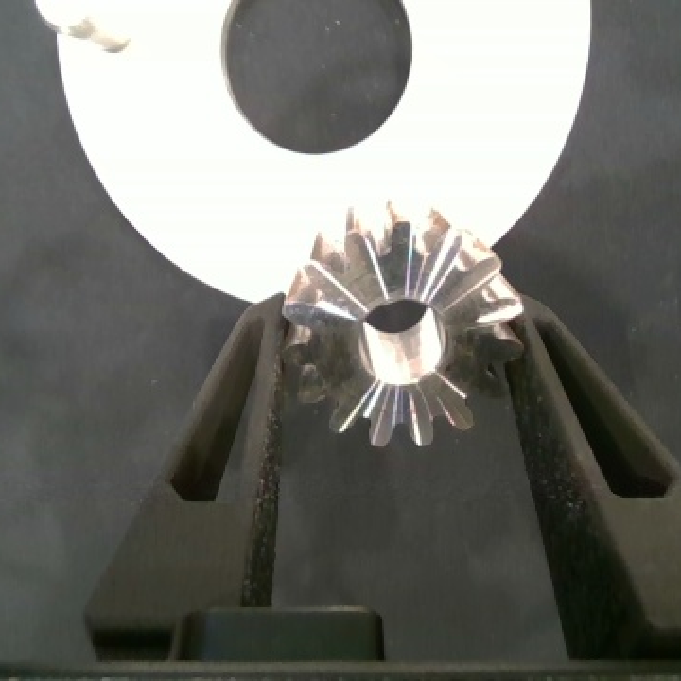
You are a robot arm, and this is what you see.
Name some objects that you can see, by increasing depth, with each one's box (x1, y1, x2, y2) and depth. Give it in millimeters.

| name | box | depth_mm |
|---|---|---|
| black plastic part | [172, 607, 384, 662] | 60 |
| white ring disc | [59, 0, 590, 301] | 159 |

